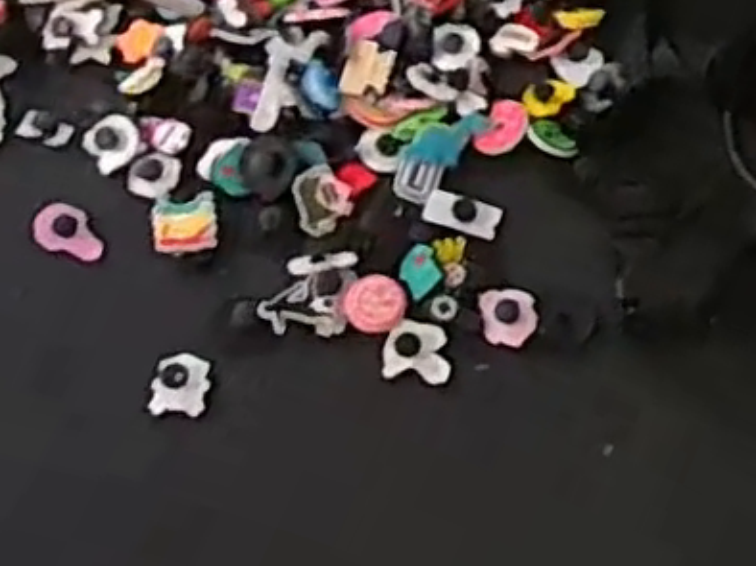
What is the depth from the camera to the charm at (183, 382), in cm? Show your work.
Edges: (148, 386), (212, 385)
True size across the view ≈ 2.7 cm
Size in pixels = √((212 - 148)² + (386 - 385)²) = 64 px
Focal length ≈ 1120 px
Distance from the camera = focal length × true size / size in pixels = 1120 × 2.7 / 64 = 47.2 cm
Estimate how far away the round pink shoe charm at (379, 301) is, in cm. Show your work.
Edges: (342, 305), (408, 305)
True size across the view ≈ 3.0 cm
Size in pixels = 408 - 342 = 66 px
Distance from the camera = focal length × true size / size in pixels = 1120 × 3.0 / 66 = 50.9 cm
